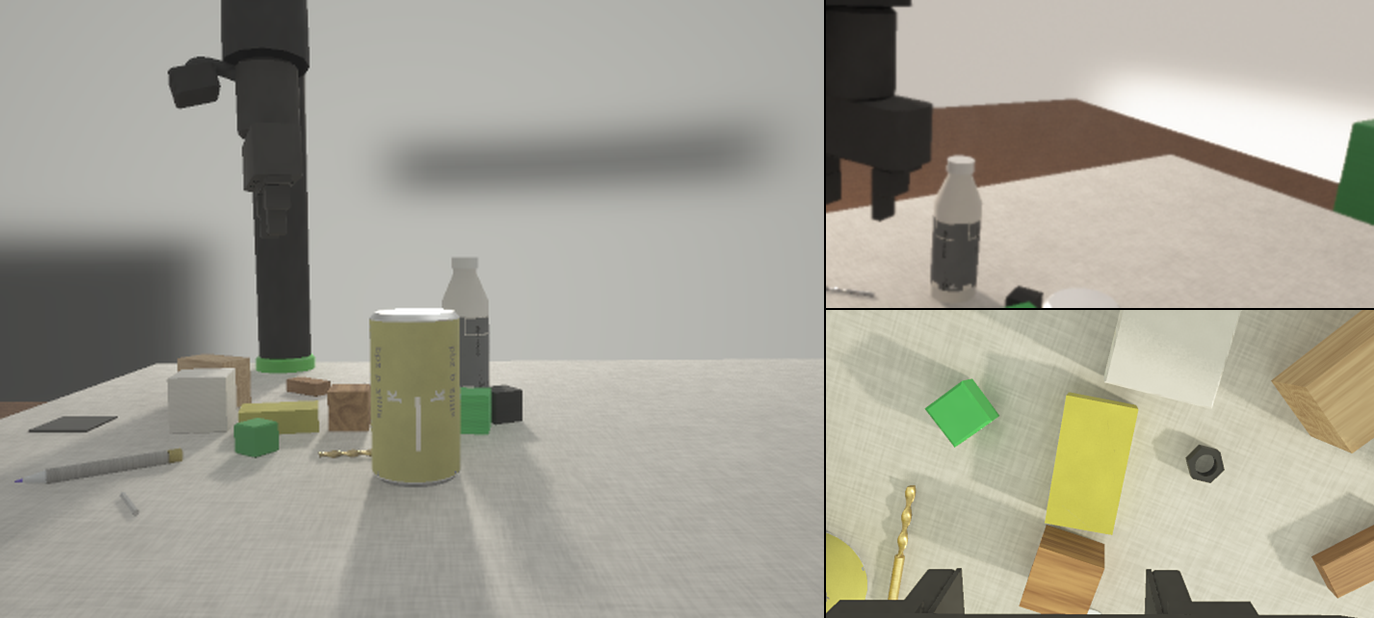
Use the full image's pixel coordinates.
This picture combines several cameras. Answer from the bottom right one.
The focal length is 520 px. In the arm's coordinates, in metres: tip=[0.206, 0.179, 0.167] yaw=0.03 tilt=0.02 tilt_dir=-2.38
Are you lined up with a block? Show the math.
Block: at (1091, 463)
Going straight down, the gripper lands at: (1080, 464)
Error right in the picture ≈ 0.006 m
Error up in the picture ≈ 0.000 m
Picture right, in the arm's axes = (cos(yaw), sin(yaw)) = (cos(0.03), sin(0.03)) = (1.000, 0.030)
Picture up, in the arm's axes = (-sin(yaw), cos(yaw)) = (-0.030, 1.000)
Move = error right · picture right + error up · picture up = 0.006 · (1.000, 0.030) + 0.000 · (-0.030, 1.000) = (0.006, 0.000) m
New position = tip + move = (0.206, 0.179) + (0.006, 0.000) = (0.212, 0.179) m
Distance to move = √(0.006² + 0.000²) = 0.006 m
Lined up (within 0.02 m)? 0.006 < 0.02, so yes
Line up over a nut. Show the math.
Nut: at (1209, 474)
Going straight down, the gripper lands at: (1080, 464)
Error right in the picture ≈ 0.076 m
Error up in the picture ≈ -0.009 m
Picture right, in the arm's axes = (cos(yaw), sin(yaw)) = (cos(0.03), sin(0.03)) = (1.000, 0.030)
Picture up, in the arm's axes = (-sin(yaw), cos(yaw)) = (-0.030, 1.000)
Move = error right · picture right + error up · picture up = 0.076 · (1.000, 0.030) + (-0.009) · (-0.030, 1.000) = (0.076, -0.007) m
New position = tip + move = (0.206, 0.179) + (0.076, -0.007) = (0.282, 0.172) m
Distance to move = √(0.076² + (-0.007)²) = 0.076 m
Lined up before moving (within 0.02 m)? 0.076 ≥ 0.02, so no
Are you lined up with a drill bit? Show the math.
Drill bit: at (901, 545)
Going straight down, the gripper lands at: (1080, 464)
Error right in the picture ≈ -0.112 m
Error up in the picture ≈ -0.057 m
Picture right, in the arm's axes = (cos(yaw), sin(yaw)) = (cos(0.03), sin(0.03)) = (1.000, 0.030)
Picture up, in the arm's axes = (-sin(yaw), cos(yaw)) = (-0.030, 1.000)
Move = error right · picture right + error up · picture up = -0.112 · (1.000, 0.030) + (-0.057) · (-0.030, 1.000) = (-0.110, -0.060) m
New position = tip + move = (0.206, 0.179) + (-0.110, -0.060) = (0.096, 0.119) m
Distance to move = √((-0.110)² + (-0.060)²) = 0.125 m
Lined up (within 0.02 m)? 0.125 ≥ 0.02, so no
